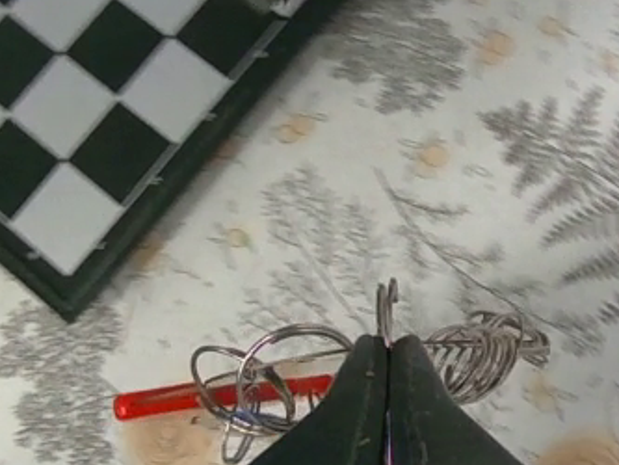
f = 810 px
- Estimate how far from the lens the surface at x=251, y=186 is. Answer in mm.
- Approximately 365 mm.
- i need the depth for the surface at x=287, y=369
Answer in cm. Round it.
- Approximately 34 cm.
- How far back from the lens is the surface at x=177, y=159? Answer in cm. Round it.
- Approximately 35 cm.
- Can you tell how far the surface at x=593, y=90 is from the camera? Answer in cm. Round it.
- Approximately 35 cm.
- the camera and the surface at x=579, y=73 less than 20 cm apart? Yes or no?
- No.
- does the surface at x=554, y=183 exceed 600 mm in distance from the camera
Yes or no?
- No.
